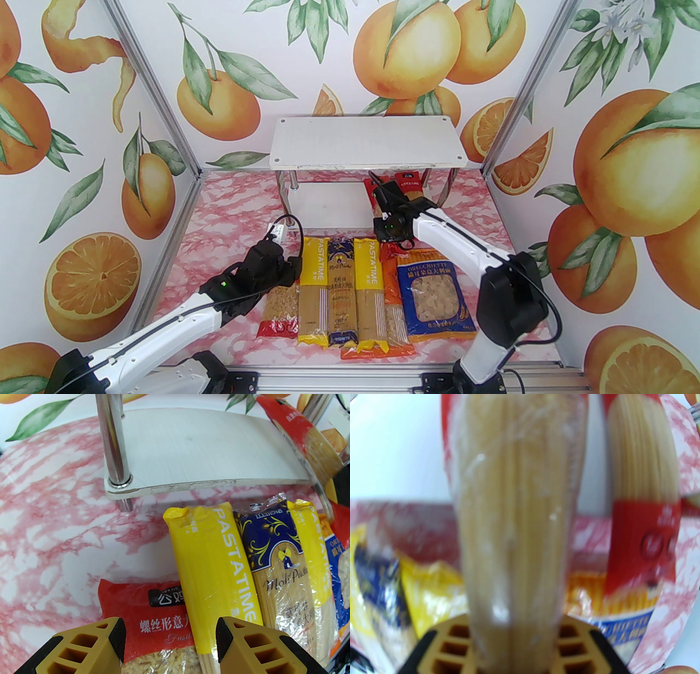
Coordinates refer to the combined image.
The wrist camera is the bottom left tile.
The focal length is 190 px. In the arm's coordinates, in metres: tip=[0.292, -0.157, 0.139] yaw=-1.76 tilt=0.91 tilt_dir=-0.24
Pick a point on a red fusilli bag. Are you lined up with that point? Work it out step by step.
Red fusilli bag: at (136, 612)
Going straight down, the gripper lands at: (155, 618)
Error right in the image ≈ -0.018 m
Error up in the image ≈ 0.005 m
Image right, in the arm's axes = (cos(yaw), sin(yaw)) = (cos(-1.76), sin(-1.76)) = (-0.188, -0.982)
Image up, in the arm's axes = (-sin(yaw), cos(yaw)) = (0.982, -0.188)
Move = error right · image right + error up · image up = -0.018 · (-0.188, -0.982) + 0.005 · (0.982, -0.188) = (0.008, 0.017) m
New position = tip + move = (0.292, -0.157) + (0.008, 0.017) = (0.300, -0.140) m
Length of the move = √(0.008² + 0.017²) = 0.019 m
Lined up (within 0.02 m)? 0.019 < 0.02, so yes
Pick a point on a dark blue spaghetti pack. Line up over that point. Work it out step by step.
Dark blue spaghetti pack: at (273, 558)
Going straight down, the gripper lands at: (155, 618)
Error right in the image ≈ 0.122 m
Error up in the image ≈ 0.051 m
Image right, in the arm's axes = (cos(yaw), sin(yaw)) = (cos(-1.76), sin(-1.76)) = (-0.188, -0.982)
Image up, in the arm's axes = (-sin(yaw), cos(yaw)) = (0.982, -0.188)
Move = error right · image right + error up · image up = 0.122 · (-0.188, -0.982) + 0.051 · (0.982, -0.188) = (0.027, -0.129) m
New position = tip + move = (0.292, -0.157) + (0.027, -0.129) = (0.319, -0.286) m
Length of the move = √(0.027² + (-0.129)²) = 0.132 m
Lined up already (within 0.02 m)? 0.132 ≥ 0.02, so no
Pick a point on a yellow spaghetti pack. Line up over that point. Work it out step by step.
Yellow spaghetti pack: at (216, 563)
Going straight down, the gripper lands at: (155, 618)
Error right in the image ≈ 0.058 m
Error up in the image ≈ 0.050 m
Image right, in the arm's axes = (cos(yaw), sin(yaw)) = (cos(-1.76), sin(-1.76)) = (-0.188, -0.982)
Image up, in the arm's axes = (-sin(yaw), cos(yaw)) = (0.982, -0.188)
Move = error right · image right + error up · image up = 0.058 · (-0.188, -0.982) + 0.050 · (0.982, -0.188) = (0.038, -0.066) m
New position = tip + move = (0.292, -0.157) + (0.038, -0.066) = (0.330, -0.223) m
Length of the move = √(0.038² + (-0.066)²) = 0.076 m
Lined up already (within 0.02 m)? 0.076 ≥ 0.02, so no
